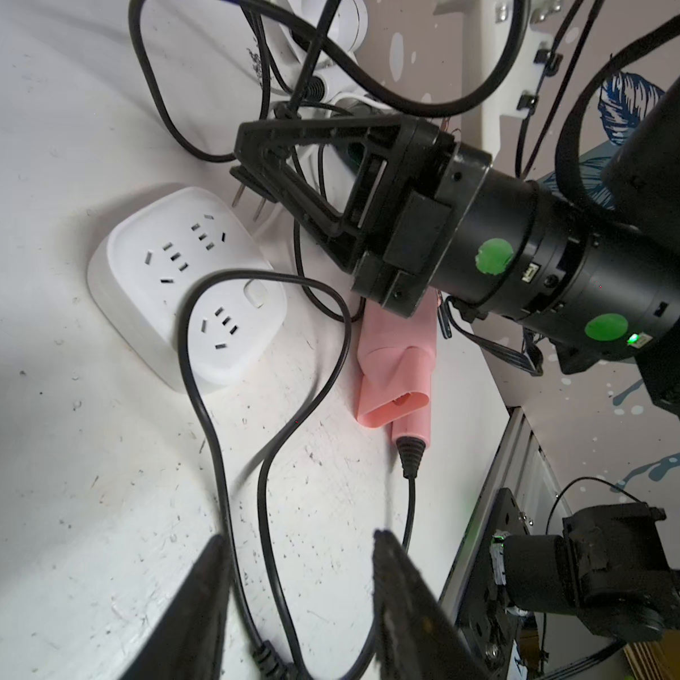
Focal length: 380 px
Operator: move needed by the fingertips to reach the power strip, gripper frame
Robot: left by 6.4 cm, then up by 3.6 cm, then forward by 14.8 cm
